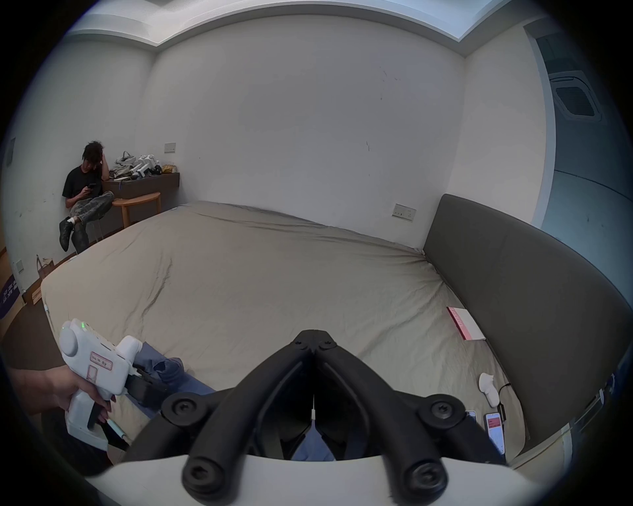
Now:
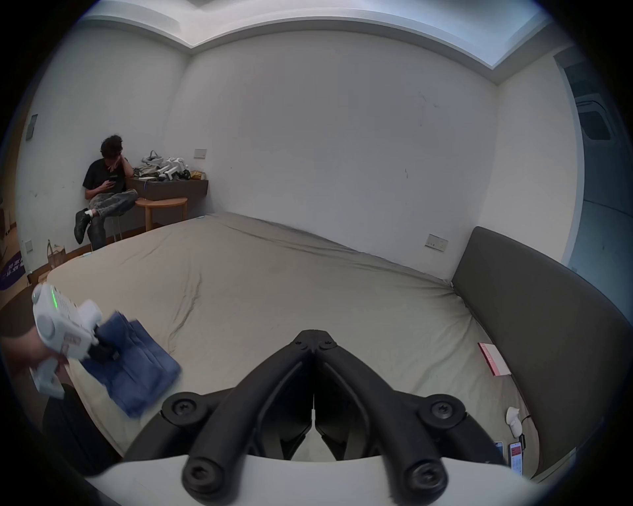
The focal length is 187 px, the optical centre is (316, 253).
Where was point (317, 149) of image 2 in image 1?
[278, 131]
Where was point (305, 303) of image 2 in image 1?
[264, 274]
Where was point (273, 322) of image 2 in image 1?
[232, 292]
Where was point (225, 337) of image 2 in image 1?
[189, 307]
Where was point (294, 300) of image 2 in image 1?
[254, 272]
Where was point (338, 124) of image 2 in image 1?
[297, 104]
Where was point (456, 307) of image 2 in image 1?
[425, 273]
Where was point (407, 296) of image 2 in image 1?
[371, 264]
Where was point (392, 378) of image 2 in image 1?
[344, 338]
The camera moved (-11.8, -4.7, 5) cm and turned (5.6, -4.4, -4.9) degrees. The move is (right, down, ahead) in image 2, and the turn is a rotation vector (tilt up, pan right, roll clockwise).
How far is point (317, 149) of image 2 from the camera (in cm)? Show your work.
Match in image 1: (278, 131)
Lens distortion: too large to triangulate
Depth by eye ≈ 121.6 cm
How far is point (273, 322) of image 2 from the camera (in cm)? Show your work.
Match in image 1: (232, 292)
Lens distortion: too large to triangulate
Depth by eye ≈ 54.0 cm
